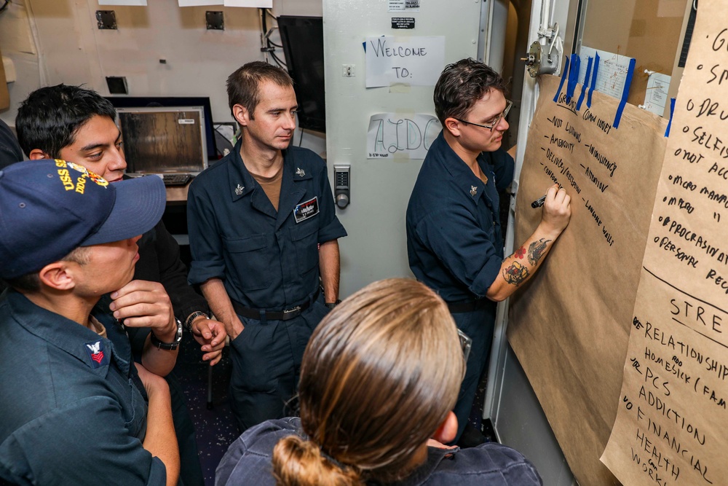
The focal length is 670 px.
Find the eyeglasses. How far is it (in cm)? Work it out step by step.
Location: (494, 122)
Edge pixels: (461, 122), (512, 105)
Apparent size = √((512 - 461)² + (122 - 105)²) = 54 px
Real size ≈ 14.4 cm
Distance from the camera = focal length × real size / apparent size = 670 × 14.4 / 54 = 178.7 cm
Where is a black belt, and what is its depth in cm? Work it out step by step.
Location: (274, 312)
Edge pixels: (236, 313), (317, 298)
Apparent size = √((317 - 236)² + (313 - 298)²) = 82 px
Real size ≈ 23.4 cm
Distance from the camera = focal length × real size / apparent size = 670 × 23.4 / 82 = 191.2 cm
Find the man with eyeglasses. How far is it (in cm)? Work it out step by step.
Location: (473, 216)
Edge pixels: (470, 59), (476, 444)
Apparent size = √((476 - 470)² + (444 - 59)²) = 385 px
Real size ≈ 102.1 cm
Distance from the camera = focal length × real size / apparent size = 670 × 102.1 / 385 = 177.7 cm
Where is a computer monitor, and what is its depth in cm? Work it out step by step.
Location: (305, 66)
Edge pixels: (298, 17), (317, 130)
Apparent size = √((317 - 298)² + (130 - 17)²) = 115 px
Real size ≈ 44.0 cm
Distance from the camera = focal length × real size / apparent size = 670 × 44.0 / 115 = 256.3 cm
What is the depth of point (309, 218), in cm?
195.7
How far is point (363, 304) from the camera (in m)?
1.005
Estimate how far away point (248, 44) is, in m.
2.980
